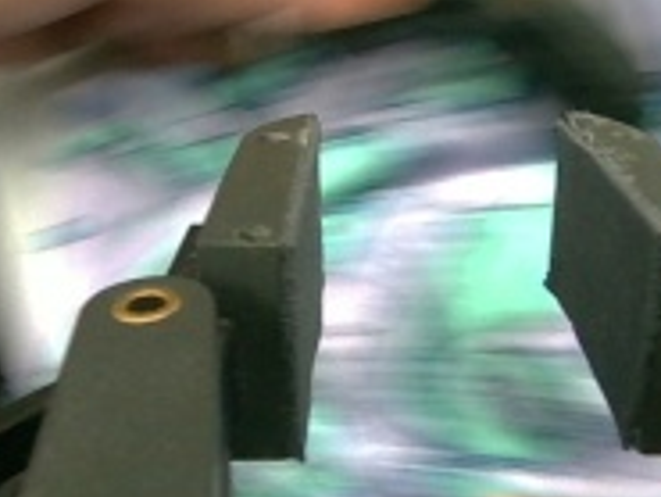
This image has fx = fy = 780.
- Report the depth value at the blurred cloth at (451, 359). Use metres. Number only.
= 0.171
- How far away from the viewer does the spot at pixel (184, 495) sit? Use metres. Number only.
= 0.055
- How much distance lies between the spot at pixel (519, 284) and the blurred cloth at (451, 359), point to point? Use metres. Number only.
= 0.024
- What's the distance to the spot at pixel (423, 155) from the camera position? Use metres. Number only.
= 0.203
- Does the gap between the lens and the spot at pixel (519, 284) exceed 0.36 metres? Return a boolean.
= false
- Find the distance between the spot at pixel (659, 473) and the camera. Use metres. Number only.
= 0.147
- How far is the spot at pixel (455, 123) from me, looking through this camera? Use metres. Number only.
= 0.206
